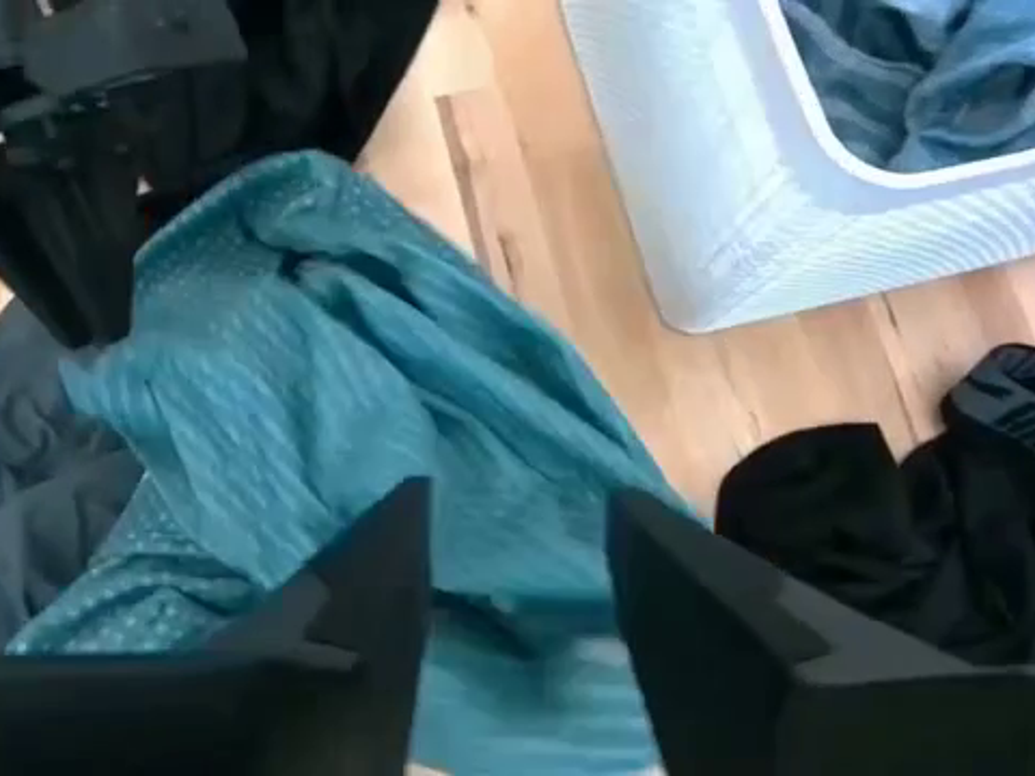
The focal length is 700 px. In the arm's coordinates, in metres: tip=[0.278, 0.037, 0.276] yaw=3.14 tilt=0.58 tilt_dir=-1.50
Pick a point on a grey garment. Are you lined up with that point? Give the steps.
Grey garment: at (20, 477)
Where the gripper would land: (504, 538)
Gap right in the picture ≈ -0.259 m
Gap up in the picture ≈ 0.032 m
Picture right, in the arm's axes = (cos(yaw), sin(yaw)) = (cos(3.14), sin(3.14)) = (-1.000, 0.002)
Picture up, in the arm's axes = (-sin(yaw), cos(yaw)) = (-0.002, -1.000)
Move = gap right × picture right + gap up × picture up = -0.259 × (-1.000, 0.002) + 0.032 × (-0.002, -1.000) = (0.259, -0.033) m
New position = tip + move = (0.278, 0.037) + (0.259, -0.033) = (0.537, 0.004) m
Distance to move = √(0.259² + (-0.033)²) = 0.261 m
Lined up (within 0.02 m)? 0.261 ≥ 0.02, so no
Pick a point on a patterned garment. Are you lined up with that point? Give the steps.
Patterned garment: at (960, 82)
Where the gripper would land: (504, 538)
Gap right in the picture ≈ 0.175 m
Gap up in the picture ≈ 0.167 m
Picture right, in the arm's axes = (cos(yaw), sin(yaw)) = (cos(3.14), sin(3.14)) = (-1.000, 0.002)
Picture up, in the arm's axes = (-sin(yaw), cos(yaw)) = (-0.002, -1.000)
Move = gap right × picture right + gap up × picture up = 0.175 × (-1.000, 0.002) + 0.167 × (-0.002, -1.000) = (-0.175, -0.167) m
New position = tip + move = (0.278, 0.037) + (-0.175, -0.167) = (0.103, -0.130) m
Distance to move = √((-0.175)² + (-0.167)²) = 0.242 m
Lined up (within 0.02 m)? 0.242 ≥ 0.02, so no
